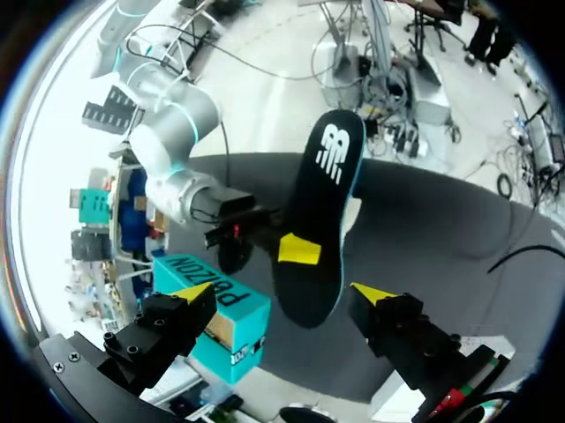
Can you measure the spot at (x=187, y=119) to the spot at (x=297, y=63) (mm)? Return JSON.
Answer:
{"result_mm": 1689}
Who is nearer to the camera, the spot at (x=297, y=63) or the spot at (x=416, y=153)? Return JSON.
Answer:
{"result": "spot at (x=416, y=153)"}
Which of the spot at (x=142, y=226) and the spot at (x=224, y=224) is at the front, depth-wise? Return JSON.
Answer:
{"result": "spot at (x=224, y=224)"}
